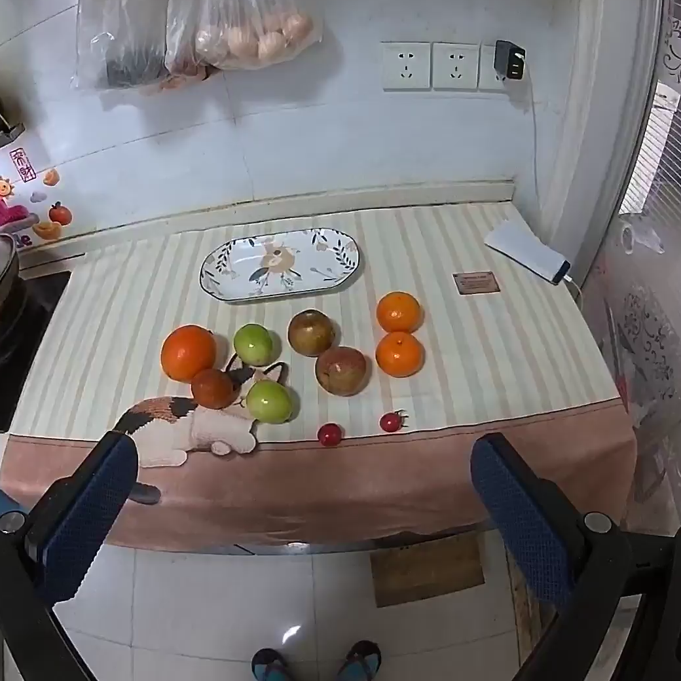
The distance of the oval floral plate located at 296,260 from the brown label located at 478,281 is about 32.0 cm.
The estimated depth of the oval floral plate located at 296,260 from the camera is 71.7 cm.
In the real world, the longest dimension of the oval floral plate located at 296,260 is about 28.1 cm.
